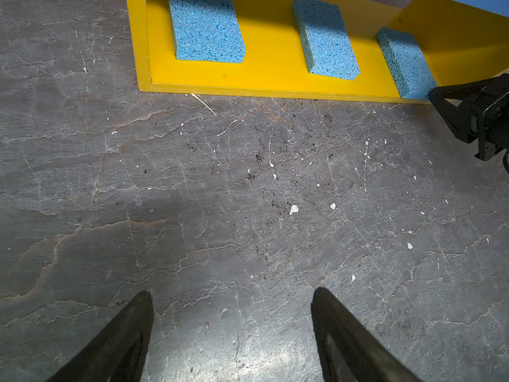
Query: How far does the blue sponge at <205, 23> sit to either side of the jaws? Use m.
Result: 0.031 m left
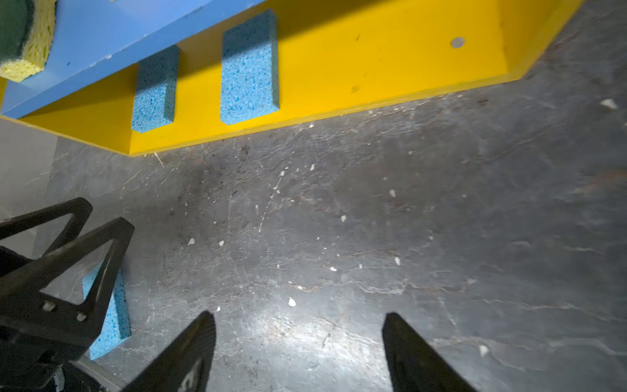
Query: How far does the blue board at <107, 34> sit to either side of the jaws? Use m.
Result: 0.148 m left
